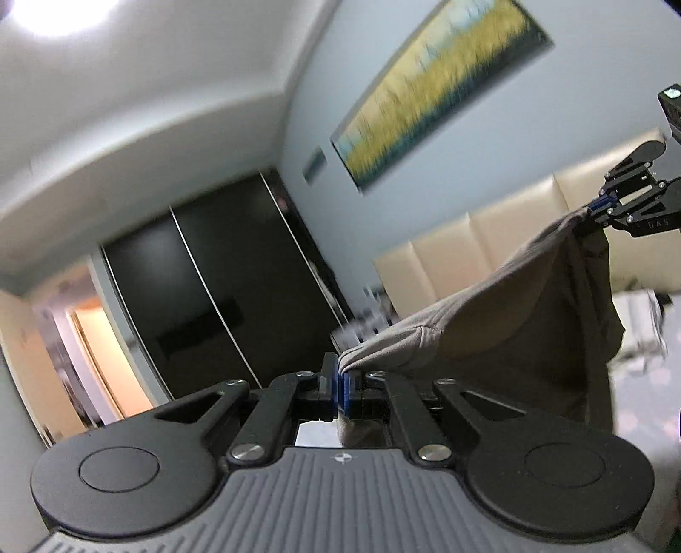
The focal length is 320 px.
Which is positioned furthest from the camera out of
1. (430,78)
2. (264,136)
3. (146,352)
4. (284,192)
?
(284,192)

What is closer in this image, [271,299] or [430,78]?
[430,78]

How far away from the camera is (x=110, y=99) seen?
4.421 feet

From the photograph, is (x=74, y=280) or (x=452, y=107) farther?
(x=74, y=280)

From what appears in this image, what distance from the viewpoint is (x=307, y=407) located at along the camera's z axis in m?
0.094

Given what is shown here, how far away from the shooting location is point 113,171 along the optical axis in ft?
5.617

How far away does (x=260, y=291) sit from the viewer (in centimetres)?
268.5

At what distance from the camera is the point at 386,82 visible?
139.4cm

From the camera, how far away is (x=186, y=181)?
2.449 m

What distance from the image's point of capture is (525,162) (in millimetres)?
1042

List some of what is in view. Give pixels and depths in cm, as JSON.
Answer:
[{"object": "yellow painting", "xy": [439, 89], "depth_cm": 118.6}, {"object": "cream headboard", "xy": [468, 251], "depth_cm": 139.9}]

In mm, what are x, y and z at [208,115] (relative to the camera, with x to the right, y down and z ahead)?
(-962, -1185, 1870)

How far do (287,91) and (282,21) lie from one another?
1.987ft

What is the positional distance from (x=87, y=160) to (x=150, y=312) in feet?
4.455

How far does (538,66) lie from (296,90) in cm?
180.5

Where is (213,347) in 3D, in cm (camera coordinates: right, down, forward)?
(-109.3, 53.9, 244.7)

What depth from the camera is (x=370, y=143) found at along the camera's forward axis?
1.724m

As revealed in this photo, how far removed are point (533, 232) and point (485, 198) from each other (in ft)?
1.004
